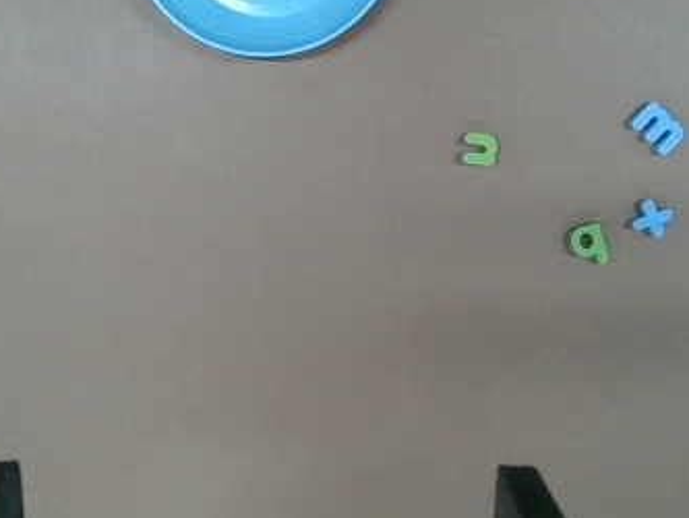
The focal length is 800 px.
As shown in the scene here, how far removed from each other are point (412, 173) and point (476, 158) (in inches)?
1.93

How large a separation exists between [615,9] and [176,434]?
1.532 feet

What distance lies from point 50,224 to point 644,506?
0.518 meters

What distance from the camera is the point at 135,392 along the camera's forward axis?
63.4 cm

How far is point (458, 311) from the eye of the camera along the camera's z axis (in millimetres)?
628

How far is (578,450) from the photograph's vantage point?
0.650 metres

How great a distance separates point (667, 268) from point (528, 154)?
139mm

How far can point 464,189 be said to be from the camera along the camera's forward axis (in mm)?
611

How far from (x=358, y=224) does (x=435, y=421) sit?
16.8 centimetres

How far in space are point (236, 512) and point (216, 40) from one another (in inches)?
14.60

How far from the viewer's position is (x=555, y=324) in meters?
0.631

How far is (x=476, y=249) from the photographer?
0.619 metres

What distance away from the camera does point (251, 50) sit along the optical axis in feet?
1.862

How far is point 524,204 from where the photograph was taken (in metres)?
0.614

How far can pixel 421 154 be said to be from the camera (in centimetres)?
60.5

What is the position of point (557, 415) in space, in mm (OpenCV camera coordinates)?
(166, 121, 645)

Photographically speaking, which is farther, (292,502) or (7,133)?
(292,502)

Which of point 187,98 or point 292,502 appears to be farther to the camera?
point 292,502

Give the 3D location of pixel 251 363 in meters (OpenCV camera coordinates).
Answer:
(-0.073, 0.081, 0.632)

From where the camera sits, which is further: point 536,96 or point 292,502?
point 292,502

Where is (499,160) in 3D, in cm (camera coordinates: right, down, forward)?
(11.6, -7.5, 60.7)
